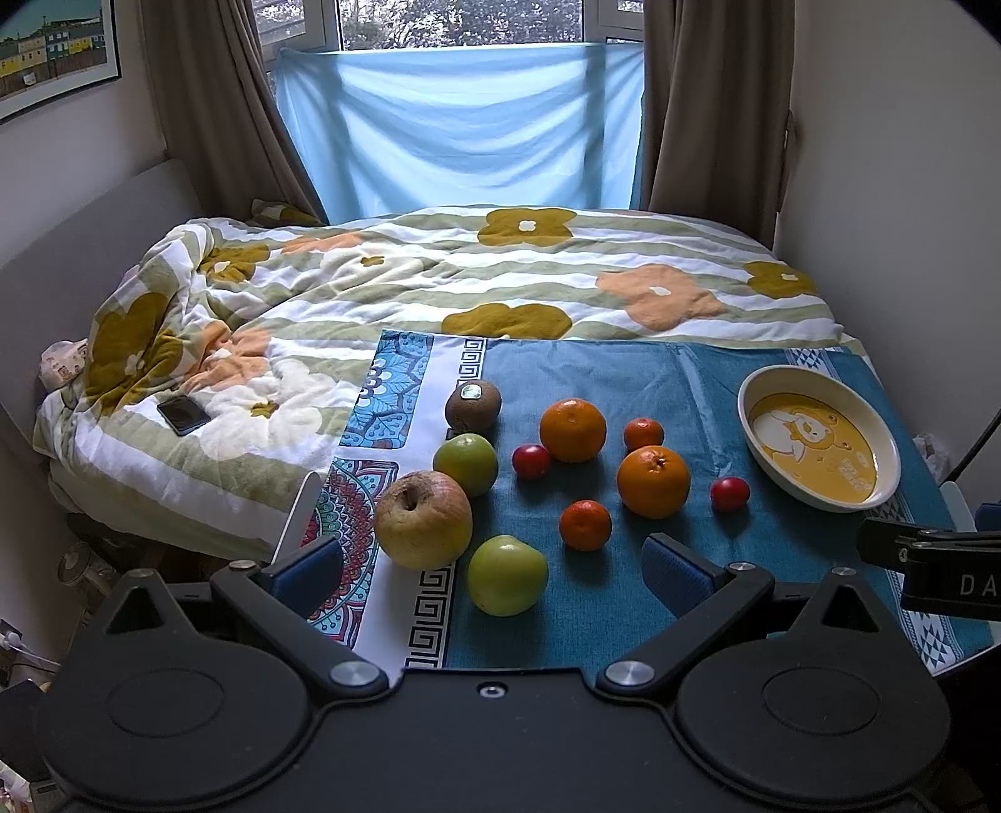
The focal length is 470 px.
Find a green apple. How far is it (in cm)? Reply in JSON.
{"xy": [508, 574], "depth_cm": 29.7}
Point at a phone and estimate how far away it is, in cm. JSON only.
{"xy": [179, 410], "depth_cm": 78.5}
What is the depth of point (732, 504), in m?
0.356
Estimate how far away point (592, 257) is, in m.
1.115
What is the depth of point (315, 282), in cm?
108.6
